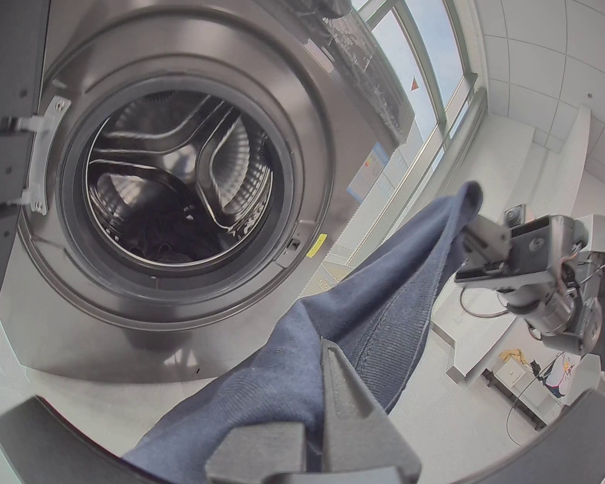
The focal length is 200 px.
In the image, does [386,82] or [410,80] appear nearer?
[386,82]

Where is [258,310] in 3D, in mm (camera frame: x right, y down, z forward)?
(-92, 143, 408)

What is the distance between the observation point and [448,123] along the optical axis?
1667 millimetres

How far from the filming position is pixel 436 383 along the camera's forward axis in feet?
3.370

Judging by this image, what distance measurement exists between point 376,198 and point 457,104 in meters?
1.496

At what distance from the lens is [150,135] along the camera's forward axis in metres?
0.356

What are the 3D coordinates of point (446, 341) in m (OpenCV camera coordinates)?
(1.646, 1.157, 1.867)

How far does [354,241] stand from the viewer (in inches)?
80.57

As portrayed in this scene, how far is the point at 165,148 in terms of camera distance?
384mm

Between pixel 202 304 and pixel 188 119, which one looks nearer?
pixel 202 304

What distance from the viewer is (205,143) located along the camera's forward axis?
0.424 m

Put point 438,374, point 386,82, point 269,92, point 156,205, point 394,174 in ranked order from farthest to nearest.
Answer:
1. point 394,174
2. point 438,374
3. point 156,205
4. point 386,82
5. point 269,92

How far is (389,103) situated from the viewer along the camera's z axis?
0.287m

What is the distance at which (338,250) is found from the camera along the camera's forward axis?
1975mm

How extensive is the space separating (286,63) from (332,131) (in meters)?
0.117

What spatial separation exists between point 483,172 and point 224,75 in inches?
107.69

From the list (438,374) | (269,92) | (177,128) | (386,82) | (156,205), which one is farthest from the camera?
(438,374)

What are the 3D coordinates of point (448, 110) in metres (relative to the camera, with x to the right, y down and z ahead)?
(1.554, -1.398, 1.599)

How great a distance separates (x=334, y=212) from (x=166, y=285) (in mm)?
319

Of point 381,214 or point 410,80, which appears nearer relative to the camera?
point 410,80

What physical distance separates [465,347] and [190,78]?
2.267 meters

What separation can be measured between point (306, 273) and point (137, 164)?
466mm

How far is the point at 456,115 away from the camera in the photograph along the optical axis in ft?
5.368
